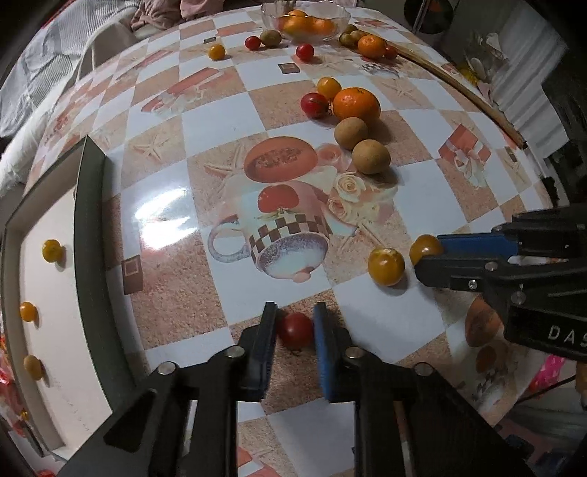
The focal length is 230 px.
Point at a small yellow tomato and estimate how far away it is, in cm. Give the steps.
Pixel: (386, 265)
Endpoints: (385, 286), (386, 248)
Span in the image = sqrt((386 - 385)**2 + (286 - 248)**2) = 38 px
True span ~ 2.1 cm
Distance = focal length * true span / span in the image = 230 * 2.1 / 38 = 12.7 cm
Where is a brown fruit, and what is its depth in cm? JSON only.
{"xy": [371, 158], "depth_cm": 13.4}
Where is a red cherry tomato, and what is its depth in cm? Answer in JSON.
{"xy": [294, 328], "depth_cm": 11.2}
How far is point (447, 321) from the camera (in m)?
0.129
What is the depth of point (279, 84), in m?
0.177
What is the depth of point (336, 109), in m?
0.149
